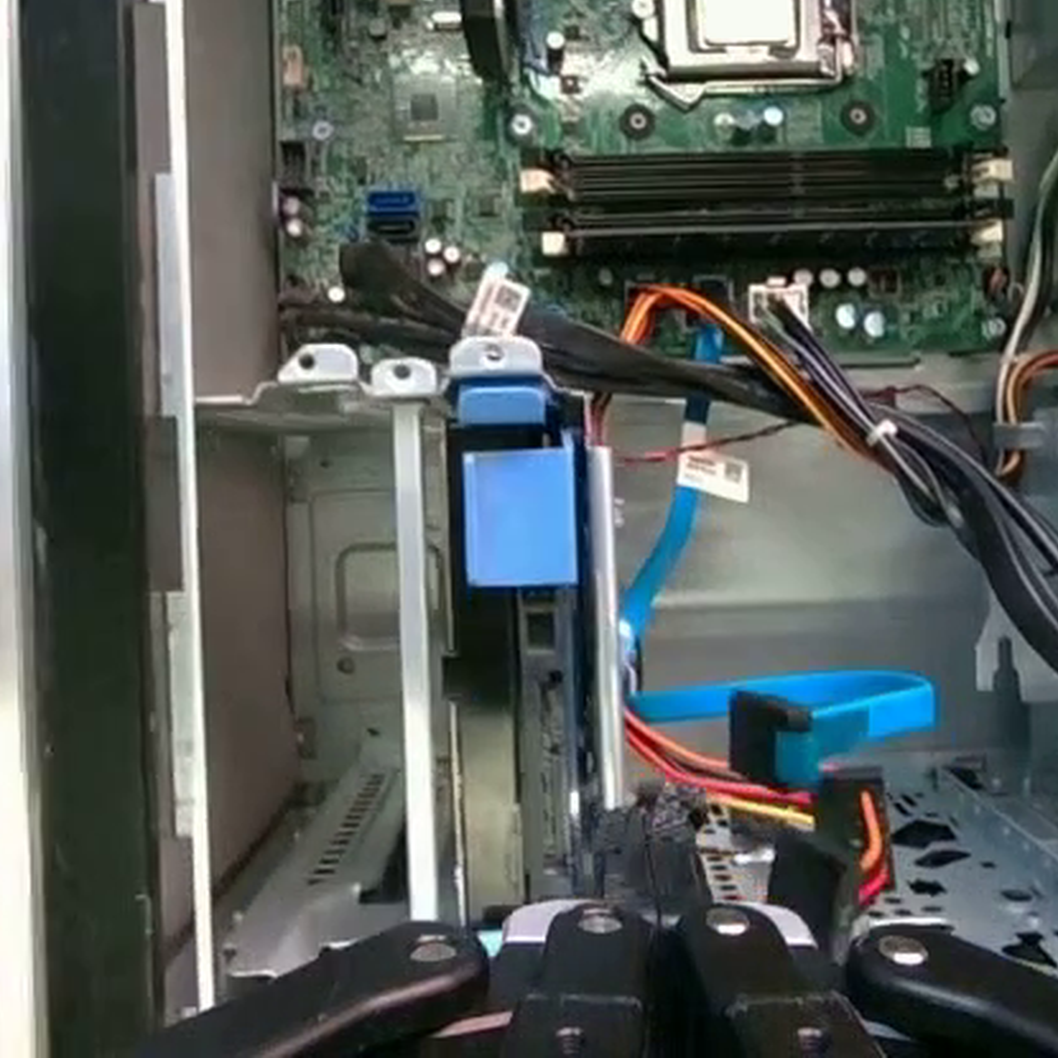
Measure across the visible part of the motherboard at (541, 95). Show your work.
Actual span ≈ 24.4 cm
Opposite edges: (279, 95), (1000, 95)
Apparent span = 1000 - 279 = 721 px
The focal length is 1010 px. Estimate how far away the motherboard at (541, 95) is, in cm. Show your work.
Distance = focal length * actual span / apparent span = 1010 * 24.4 / 721 = 34.2 cm
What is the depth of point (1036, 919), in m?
0.246
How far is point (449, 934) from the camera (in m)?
0.111
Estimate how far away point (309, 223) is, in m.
0.333
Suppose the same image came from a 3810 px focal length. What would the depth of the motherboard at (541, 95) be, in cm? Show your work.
Distance = focal length * actual span / apparent span = 3810 * 24.4 / 721 = 128.9 cm
